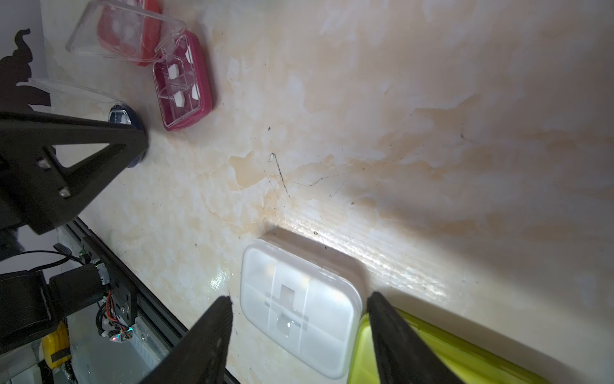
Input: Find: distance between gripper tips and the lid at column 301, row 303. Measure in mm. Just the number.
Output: 65
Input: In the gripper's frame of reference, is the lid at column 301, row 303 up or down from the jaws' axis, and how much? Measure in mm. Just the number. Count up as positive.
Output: -50
